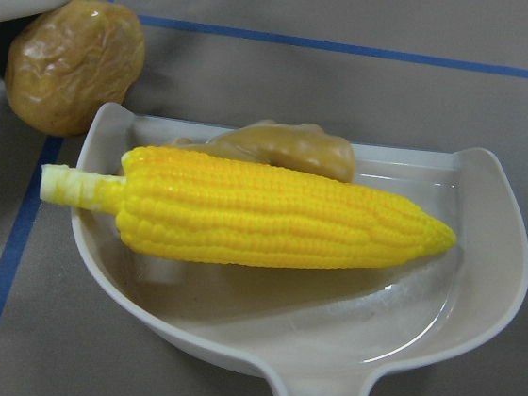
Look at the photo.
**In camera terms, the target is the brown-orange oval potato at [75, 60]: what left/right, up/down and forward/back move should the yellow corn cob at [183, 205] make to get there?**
left by 7.4 centimetres, then up by 8.3 centimetres, then forward by 6.0 centimetres

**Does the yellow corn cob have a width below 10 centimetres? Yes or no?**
yes

